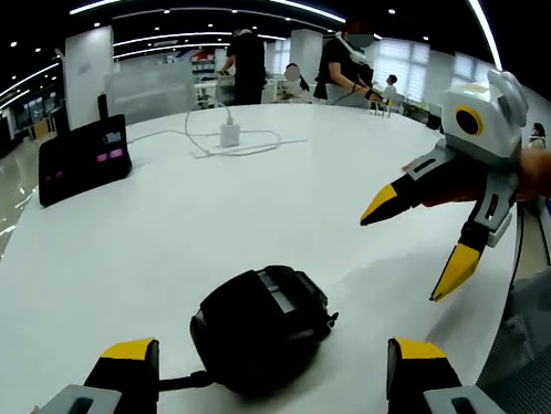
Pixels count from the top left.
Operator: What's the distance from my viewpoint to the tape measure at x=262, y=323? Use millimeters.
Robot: roughly 101 millimeters
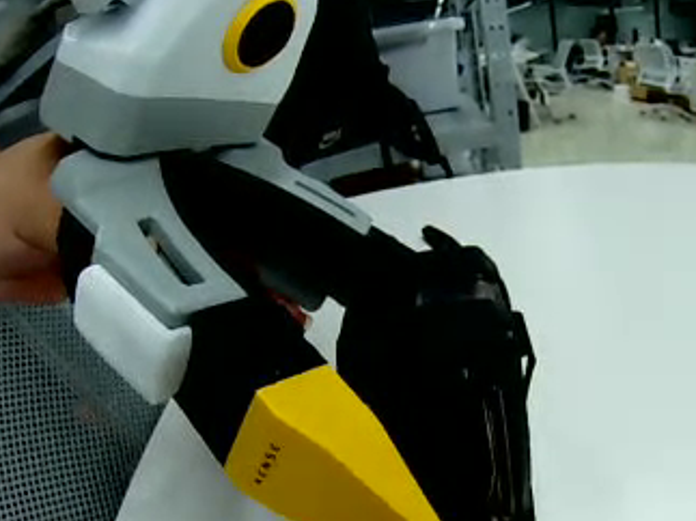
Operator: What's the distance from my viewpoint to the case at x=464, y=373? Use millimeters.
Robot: roughly 99 millimeters
